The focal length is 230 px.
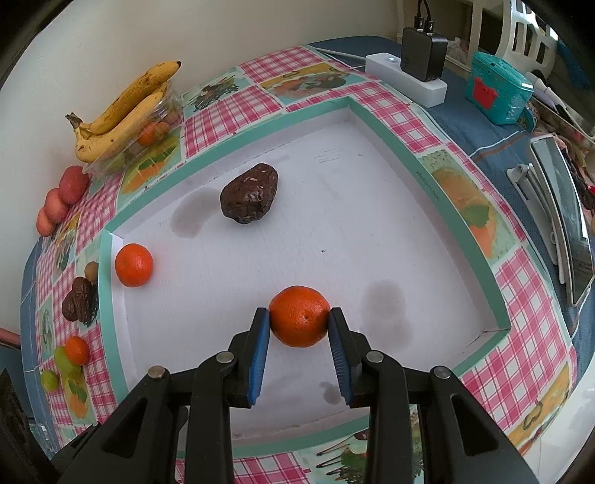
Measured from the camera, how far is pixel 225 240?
178 mm

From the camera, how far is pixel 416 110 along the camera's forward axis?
0.619 ft

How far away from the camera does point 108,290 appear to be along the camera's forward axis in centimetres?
16.9

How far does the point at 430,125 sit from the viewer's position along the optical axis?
0.605ft

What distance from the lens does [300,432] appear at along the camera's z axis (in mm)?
119

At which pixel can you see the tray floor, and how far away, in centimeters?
[391,231], 15.5 centimeters

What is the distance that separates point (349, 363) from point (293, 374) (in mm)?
74

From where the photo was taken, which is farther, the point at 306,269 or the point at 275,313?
the point at 306,269

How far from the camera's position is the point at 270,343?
0.145 metres

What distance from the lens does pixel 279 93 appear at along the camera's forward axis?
9.27 inches

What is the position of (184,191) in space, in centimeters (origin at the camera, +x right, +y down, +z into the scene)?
(-11.2, -6.4, 20.3)

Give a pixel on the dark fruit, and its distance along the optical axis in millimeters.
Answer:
(248, 194), 152 millimeters

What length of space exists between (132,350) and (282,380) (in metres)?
0.149

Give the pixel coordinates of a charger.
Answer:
[423,54]

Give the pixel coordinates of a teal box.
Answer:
(497, 93)

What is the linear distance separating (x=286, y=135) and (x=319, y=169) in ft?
0.166

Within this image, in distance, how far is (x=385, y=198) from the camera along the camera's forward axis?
6.45 inches

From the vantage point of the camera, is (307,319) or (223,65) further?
(223,65)

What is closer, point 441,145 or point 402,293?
point 402,293

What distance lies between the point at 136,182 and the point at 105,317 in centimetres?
17.7

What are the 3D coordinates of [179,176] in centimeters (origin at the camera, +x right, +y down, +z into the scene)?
(-11.2, -7.6, 18.9)
